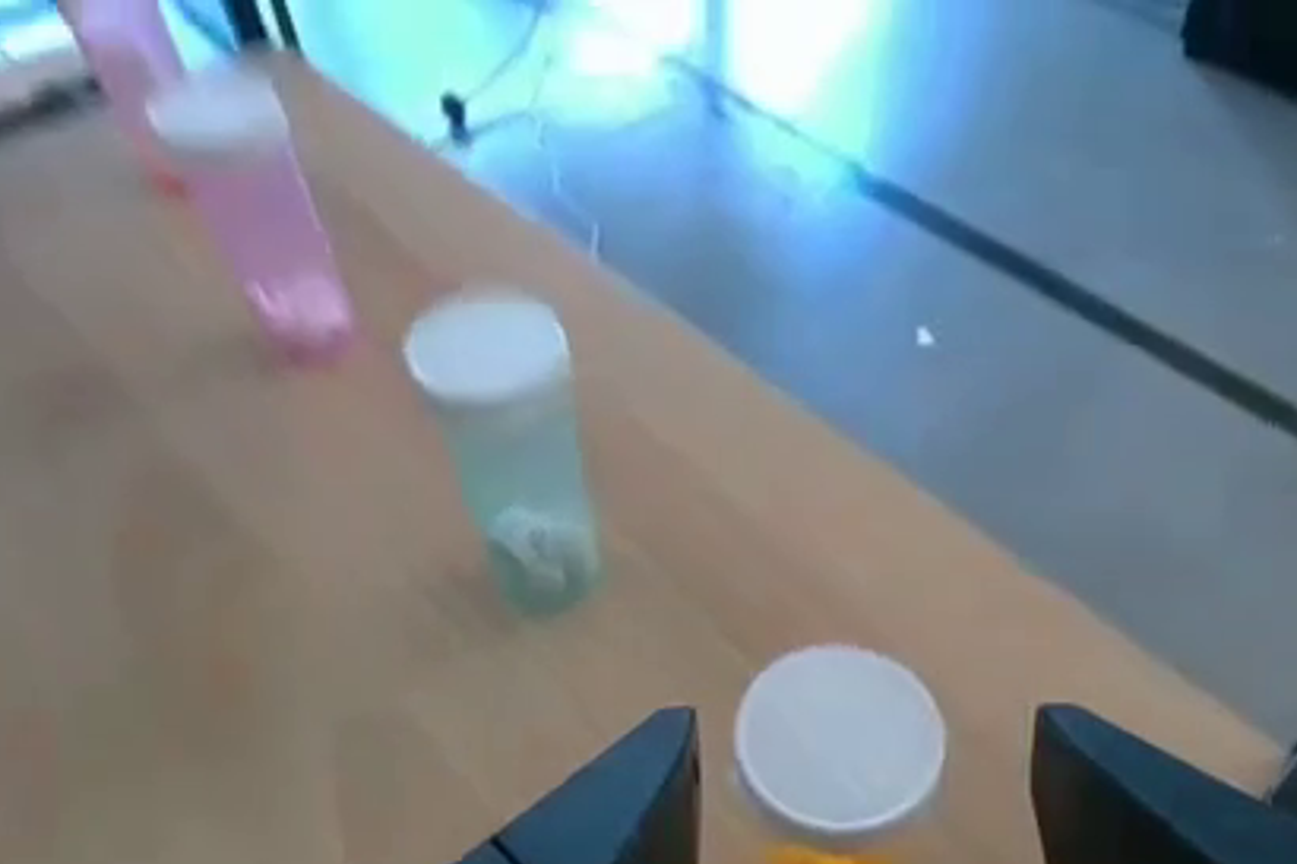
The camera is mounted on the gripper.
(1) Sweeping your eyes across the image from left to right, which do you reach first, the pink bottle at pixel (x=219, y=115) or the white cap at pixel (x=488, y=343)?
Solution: the pink bottle
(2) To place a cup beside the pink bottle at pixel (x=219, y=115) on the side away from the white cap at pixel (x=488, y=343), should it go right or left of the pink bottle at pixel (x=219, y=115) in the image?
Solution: left
